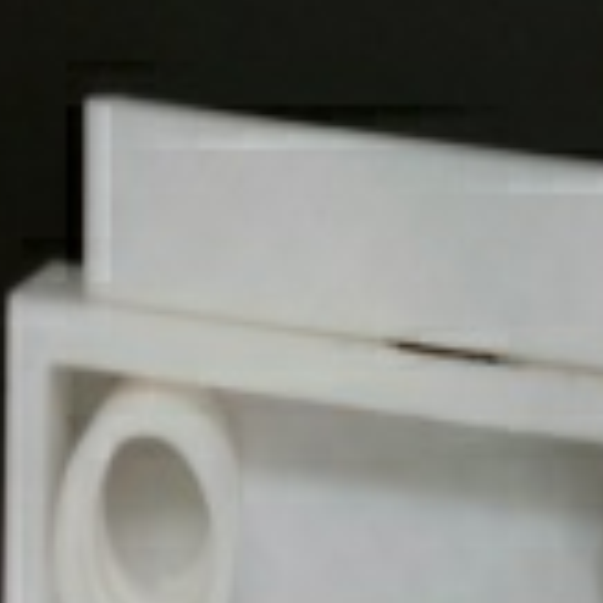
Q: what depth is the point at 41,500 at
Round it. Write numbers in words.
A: sixteen centimetres
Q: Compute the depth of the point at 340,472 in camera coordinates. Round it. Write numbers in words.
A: nineteen centimetres
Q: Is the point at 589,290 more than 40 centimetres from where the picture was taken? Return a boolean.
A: false
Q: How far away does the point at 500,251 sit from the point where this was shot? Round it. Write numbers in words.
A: sixteen centimetres
